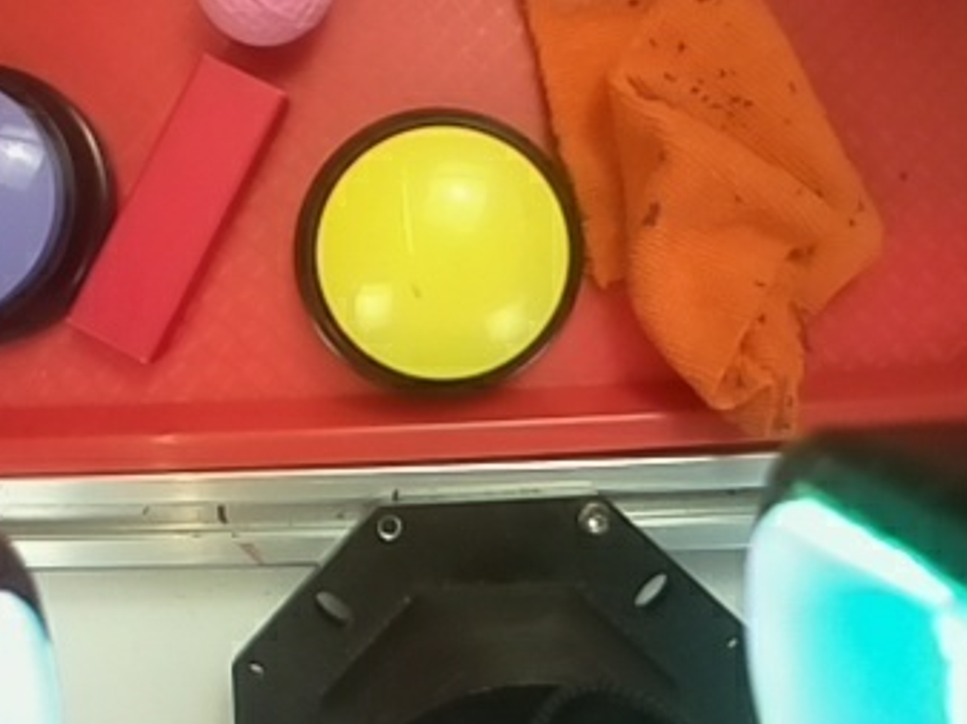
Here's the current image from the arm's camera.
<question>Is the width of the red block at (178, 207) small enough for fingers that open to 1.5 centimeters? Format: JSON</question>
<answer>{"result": false}</answer>
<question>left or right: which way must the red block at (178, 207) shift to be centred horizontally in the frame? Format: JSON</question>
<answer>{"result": "right"}</answer>
